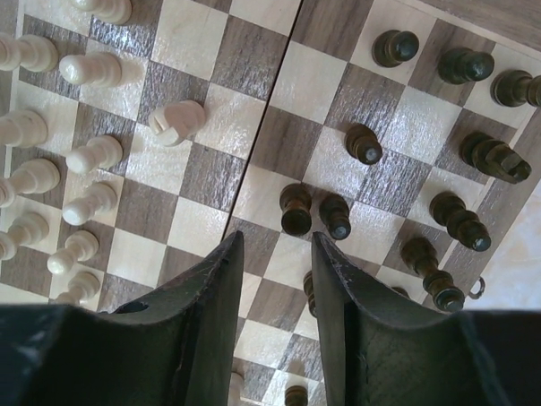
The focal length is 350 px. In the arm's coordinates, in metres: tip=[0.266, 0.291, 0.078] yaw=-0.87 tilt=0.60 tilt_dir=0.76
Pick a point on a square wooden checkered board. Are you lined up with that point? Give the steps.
Square wooden checkered board: at (270, 51)
Spot straight below the gripper: (281, 214)
Gap right in the image ≈ -0.005 m
Gap up in the image ≈ 0.079 m
Image right, in the arm's axes = (cos(yaw), sin(yaw)) = (cos(-0.87), sin(-0.87)) = (0.645, -0.764)
Image up, in the arm's axes = (-sin(yaw), cos(yaw)) = (0.764, 0.645)
Move = gap right × image right + gap up × image up = -0.005 × (0.645, -0.764) + 0.079 × (0.764, 0.645) = (0.057, 0.055) m
New position = tip + move = (0.266, 0.291) + (0.057, 0.055) = (0.323, 0.346) m
Length of the move = √(0.057² + 0.055²) = 0.079 m
Lined up (within 0.02 m)? 0.079 ≥ 0.02, so no
